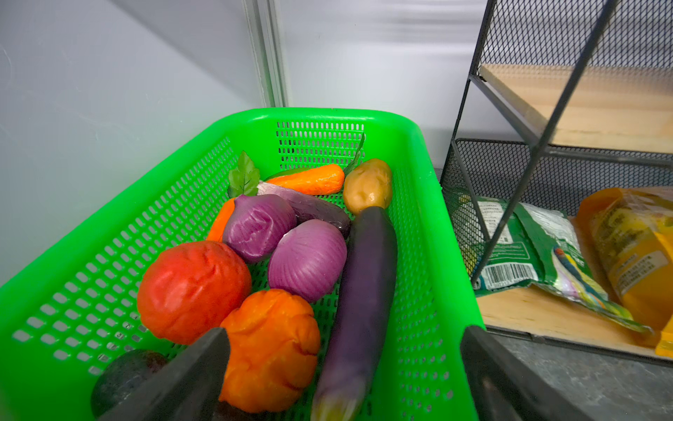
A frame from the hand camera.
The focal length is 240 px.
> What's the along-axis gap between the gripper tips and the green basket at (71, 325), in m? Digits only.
0.043
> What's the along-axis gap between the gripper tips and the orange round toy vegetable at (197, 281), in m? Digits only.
0.066
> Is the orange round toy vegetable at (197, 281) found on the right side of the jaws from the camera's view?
No.
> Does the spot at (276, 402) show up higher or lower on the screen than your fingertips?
Lower.
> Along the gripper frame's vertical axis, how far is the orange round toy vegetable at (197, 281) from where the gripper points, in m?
down 0.030
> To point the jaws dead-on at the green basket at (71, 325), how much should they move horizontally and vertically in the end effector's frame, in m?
left 0.170 / down 0.043
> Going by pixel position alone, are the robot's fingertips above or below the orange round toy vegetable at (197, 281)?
Below.
